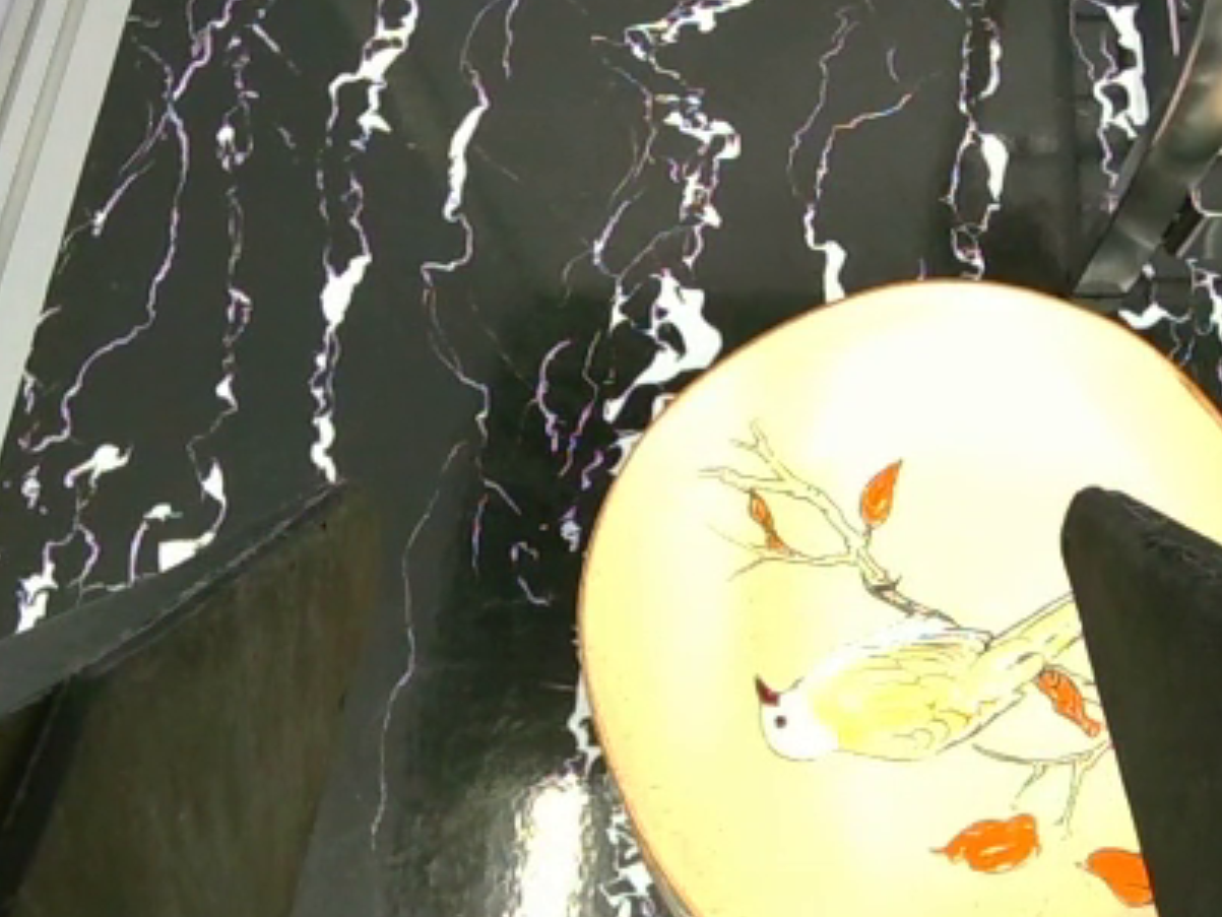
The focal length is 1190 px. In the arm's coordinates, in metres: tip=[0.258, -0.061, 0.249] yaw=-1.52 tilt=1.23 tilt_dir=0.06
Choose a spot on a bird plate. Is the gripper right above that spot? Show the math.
Bird plate: at (845, 693)
Where the gripper would land: (761, 690)
Error right in the image ≈ 0.024 m
Error up in the image ≈ -0.001 m
Image right, in the arm's axes = (cos(yaw), sin(yaw)) = (cos(-1.52), sin(-1.52)) = (0.051, -0.999)
Image up, in the arm's axes = (-sin(yaw), cos(yaw)) = (0.999, 0.051)
Move = error right × image right + error up × image up = 0.024 × (0.051, -0.999) + (-0.001) × (0.999, 0.051) = (0.000, -0.024) m
Goal = tip + move = (0.258, -0.061) + (0.000, -0.024) = (0.258, -0.085) m
Distance to move = √(0.000² + (-0.024)²) = 0.024 m
Lined up (within 0.02 m)? 0.024 ≥ 0.02, so no
